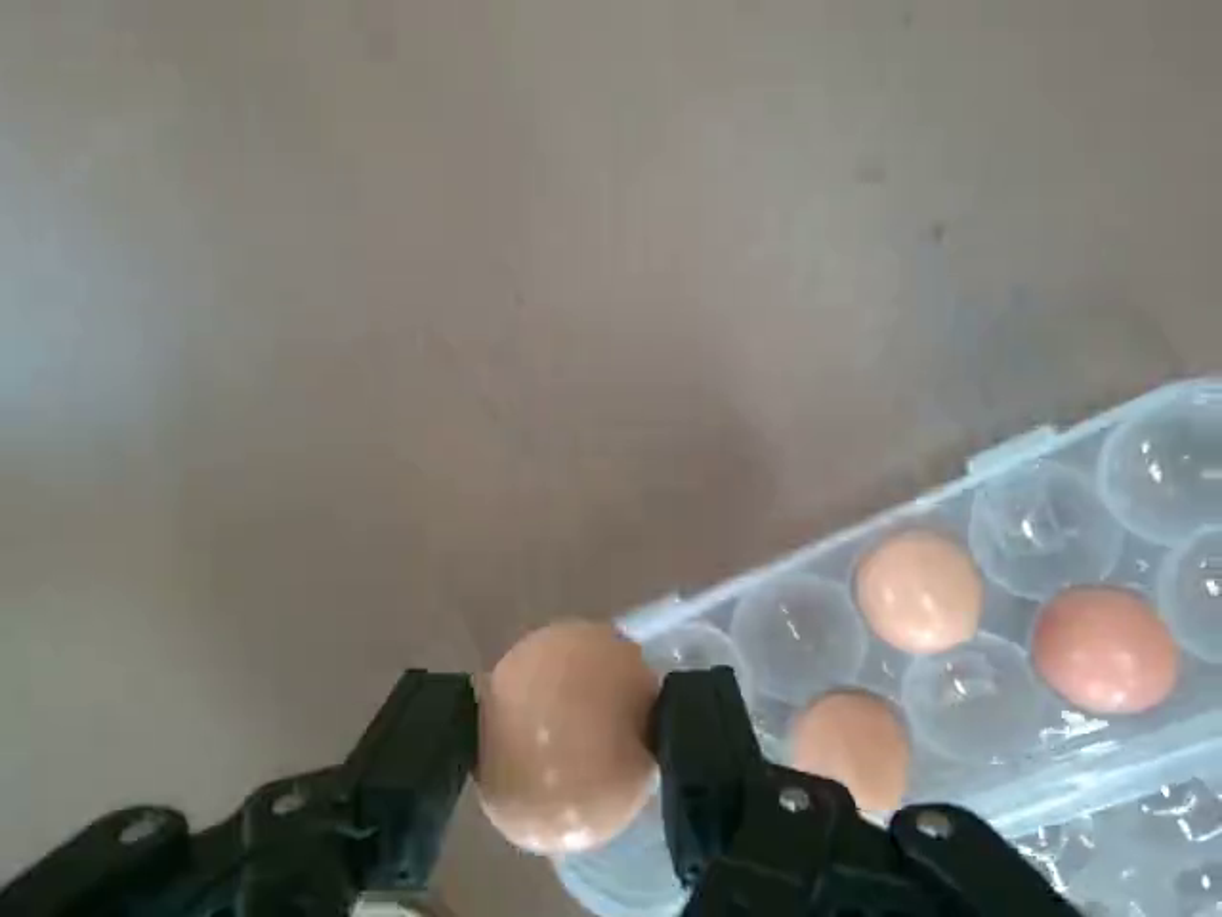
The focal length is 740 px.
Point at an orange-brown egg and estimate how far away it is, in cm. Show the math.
Location: (850, 736)
Edge pixels: (804, 712), (906, 774)
Apparent size = √((906 - 804)² + (774 - 712)²) = 119 px
Actual size ≈ 4.2 cm
Depth = focal length · actual size / apparent size = 740 · 4.2 / 119 = 26.1 cm
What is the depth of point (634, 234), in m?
0.303
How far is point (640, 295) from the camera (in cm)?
30.6
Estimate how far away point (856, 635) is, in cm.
28.0
